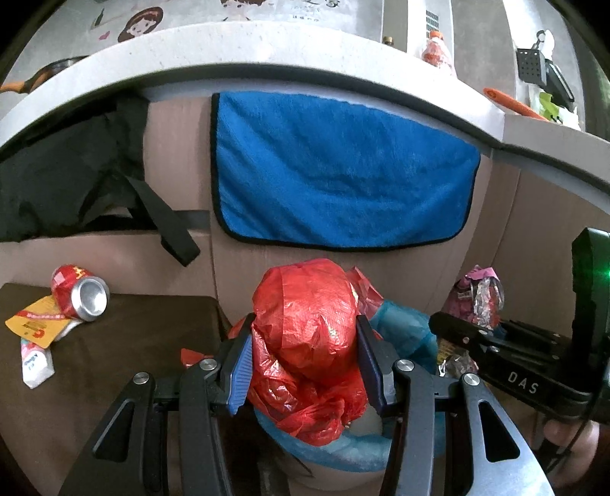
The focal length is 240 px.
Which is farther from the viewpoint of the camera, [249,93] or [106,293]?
[106,293]

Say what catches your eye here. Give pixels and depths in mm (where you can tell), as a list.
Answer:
- crushed red can (80, 292)
- chip bag (477, 298): 127 mm
- counter (267, 46)
- black cloth (69, 172)
- crumpled red plastic bag (305, 305): 101 mm
- yellow wrapper (36, 322)

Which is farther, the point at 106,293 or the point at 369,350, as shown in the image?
the point at 106,293

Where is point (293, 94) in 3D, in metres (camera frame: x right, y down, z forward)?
(-0.012, -0.164, 0.195)

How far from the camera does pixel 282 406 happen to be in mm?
97

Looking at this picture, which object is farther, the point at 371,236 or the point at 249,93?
the point at 371,236

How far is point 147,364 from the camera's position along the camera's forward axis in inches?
7.26

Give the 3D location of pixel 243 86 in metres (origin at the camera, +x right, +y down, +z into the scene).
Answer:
(-0.064, -0.178, 0.190)

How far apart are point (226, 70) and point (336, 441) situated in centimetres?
35.1

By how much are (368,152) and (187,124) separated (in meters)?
0.19

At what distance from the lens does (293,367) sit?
0.10 m

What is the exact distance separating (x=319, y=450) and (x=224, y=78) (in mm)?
358

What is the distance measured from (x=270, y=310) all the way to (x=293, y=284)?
0.02 metres

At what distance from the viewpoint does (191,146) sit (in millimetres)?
204

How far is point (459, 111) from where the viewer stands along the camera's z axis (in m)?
0.20

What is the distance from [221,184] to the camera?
22.0cm

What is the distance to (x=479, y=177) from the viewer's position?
0.922ft

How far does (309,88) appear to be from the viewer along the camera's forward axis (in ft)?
0.67
